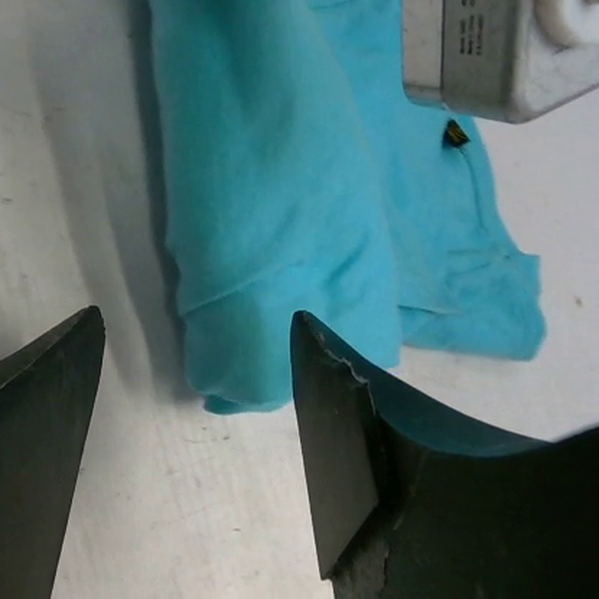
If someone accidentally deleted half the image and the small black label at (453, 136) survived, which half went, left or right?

left

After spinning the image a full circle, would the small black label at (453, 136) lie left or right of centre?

right

